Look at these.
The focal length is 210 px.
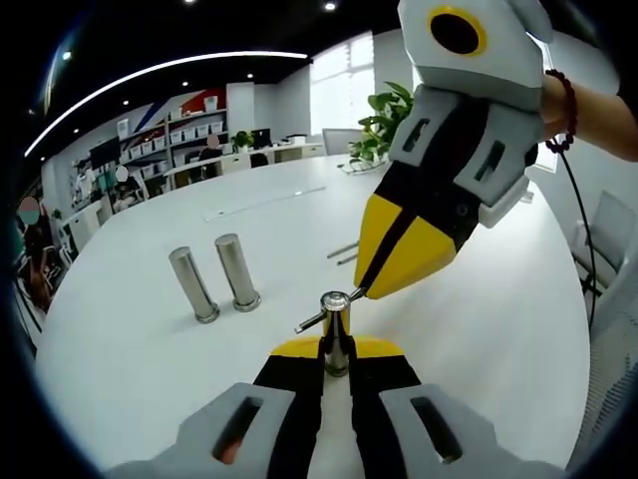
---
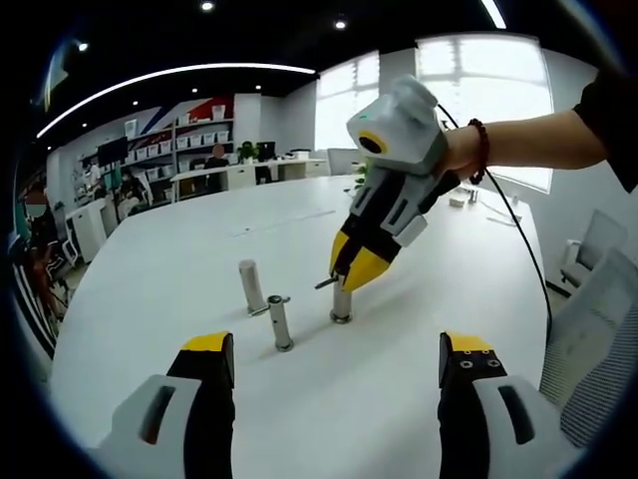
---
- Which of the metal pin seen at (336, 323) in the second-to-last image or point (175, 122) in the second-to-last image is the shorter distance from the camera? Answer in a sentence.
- Out of the metal pin seen at (336, 323) in the second-to-last image and point (175, 122) in the second-to-last image, closest to the camera is the metal pin seen at (336, 323) in the second-to-last image.
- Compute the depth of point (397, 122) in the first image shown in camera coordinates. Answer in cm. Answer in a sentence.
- The distance from the camera to point (397, 122) in the first image shown is 62.7 cm.
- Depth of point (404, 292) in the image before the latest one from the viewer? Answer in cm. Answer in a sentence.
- Point (404, 292) in the image before the latest one lies at roughly 18.2 cm from the camera.
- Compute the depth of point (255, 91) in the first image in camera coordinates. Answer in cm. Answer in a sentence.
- Point (255, 91) in the first image has a depth from the camera of 427.7 cm.
